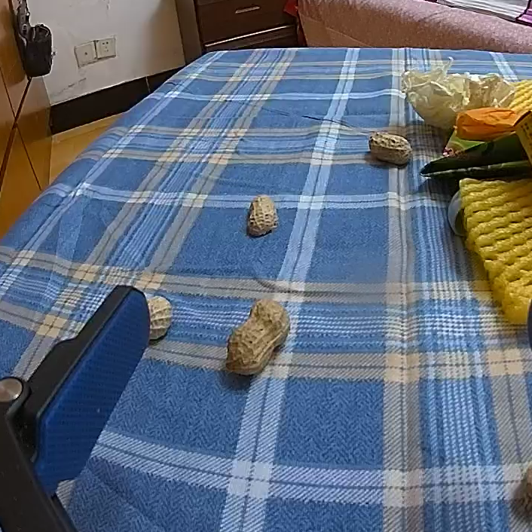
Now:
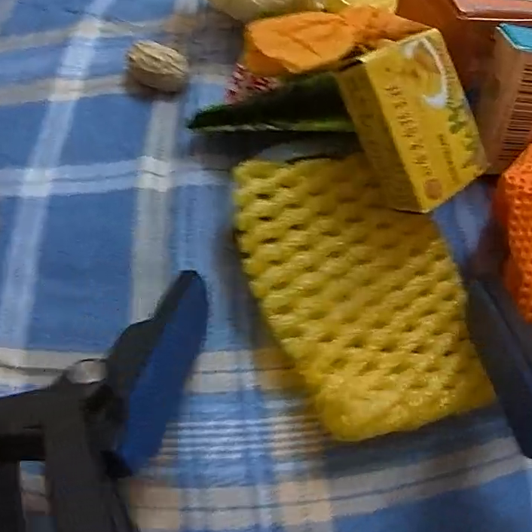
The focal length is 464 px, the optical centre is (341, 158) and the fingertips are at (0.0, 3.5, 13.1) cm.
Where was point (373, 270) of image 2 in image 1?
out of view
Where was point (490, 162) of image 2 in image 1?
out of view
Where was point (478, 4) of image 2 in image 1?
out of view
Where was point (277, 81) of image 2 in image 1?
[478, 141]
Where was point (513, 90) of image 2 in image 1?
out of view
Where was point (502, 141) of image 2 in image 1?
out of view
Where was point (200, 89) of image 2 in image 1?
[420, 162]
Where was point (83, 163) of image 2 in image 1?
[344, 194]
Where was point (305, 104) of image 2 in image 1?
[495, 153]
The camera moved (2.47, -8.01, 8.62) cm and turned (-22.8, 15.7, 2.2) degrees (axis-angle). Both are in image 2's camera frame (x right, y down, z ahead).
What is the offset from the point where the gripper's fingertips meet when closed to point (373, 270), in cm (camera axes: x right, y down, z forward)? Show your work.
In image 1: out of view, so can't triangulate
Depth by eye: about 11.7 cm
Right of the camera = (x - centre x) * depth / focal length = (373 - 341) * 11.7 / 464 = 0.8 cm
Down from the camera = (y - centre y) * depth / focal length = (270 - 158) * 11.7 / 464 = 2.8 cm
Offset = (right, down, depth) - fingertips = (0.8, 2.8, 11.7) - (0.0, 3.5, 13.1) = (0.8, -0.7, -1.4) cm
Between the fingers? yes
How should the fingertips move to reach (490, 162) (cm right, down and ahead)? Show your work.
In image 1: out of view, so can't triangulate
Depth by eye: about 15.3 cm
Right of the camera: about 5.1 cm
Down from the camera: about 0.1 cm
Offset = (right, down, depth) - fingertips = (5.1, 0.1, 15.3) - (0.0, 3.5, 13.1) = (5.1, -3.4, 2.2) cm
Between the fingers? no
